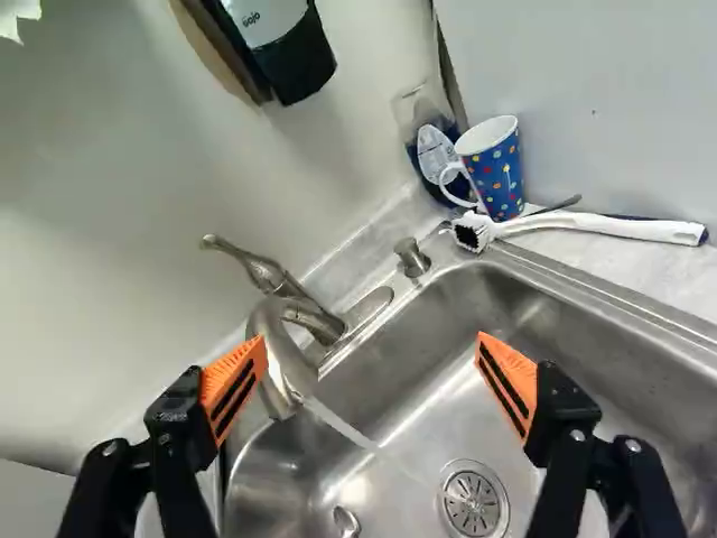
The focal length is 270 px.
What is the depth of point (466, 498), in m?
0.419
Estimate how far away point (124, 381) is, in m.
0.458
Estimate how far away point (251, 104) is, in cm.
37.4
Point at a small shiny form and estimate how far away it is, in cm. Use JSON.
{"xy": [346, 522], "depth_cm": 45.4}
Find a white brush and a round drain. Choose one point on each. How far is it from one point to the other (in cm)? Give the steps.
White brush: at (605, 228), depth ≈ 33.8 cm
Round drain: at (473, 501), depth ≈ 41.3 cm
Offset in the image plane ≈ 43.6 cm
Depth offset = 41.3 - 33.8 = 7.5 cm
Total distance = sqrt(offset in the image plane^2 + depth offset^2) = sqrt(43.6^2 + 7.5^2) = 44.2 cm
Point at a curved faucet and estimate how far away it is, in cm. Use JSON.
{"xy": [281, 346], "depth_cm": 22.5}
